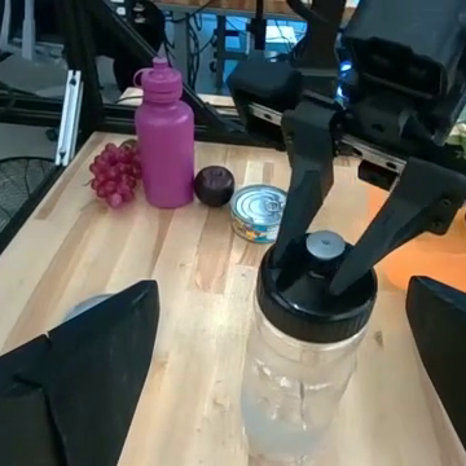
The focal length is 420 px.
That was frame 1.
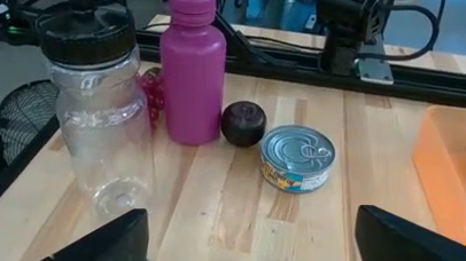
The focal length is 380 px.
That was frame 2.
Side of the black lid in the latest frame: left.
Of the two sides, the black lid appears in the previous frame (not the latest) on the right.
